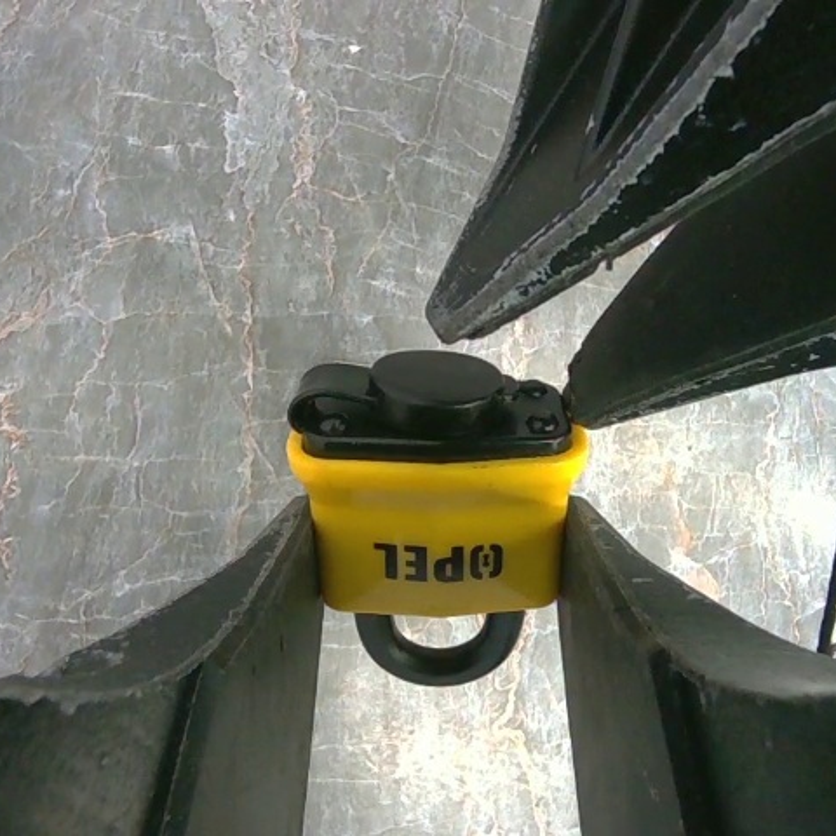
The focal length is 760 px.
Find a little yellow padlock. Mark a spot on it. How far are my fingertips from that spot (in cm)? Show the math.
Where the fingertips would meet: pixel (442, 514), depth ≈ 14.9 cm
Little yellow padlock: pixel (438, 448), depth ≈ 11.9 cm
Forward = object depth − fingertip depth = 11.9 − 14.9 = -3.0 cm
Right of the fingertips ≈ 0.0 cm
Down from the fingertips ≈ -1.4 cm
Total distance = √(forward² + right² + down²) = √((-3.0)² + 0.0² + (-1.4)²) = 3.3 cm
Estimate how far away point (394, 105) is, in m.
0.252
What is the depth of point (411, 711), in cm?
23.2
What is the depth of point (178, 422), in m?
0.223
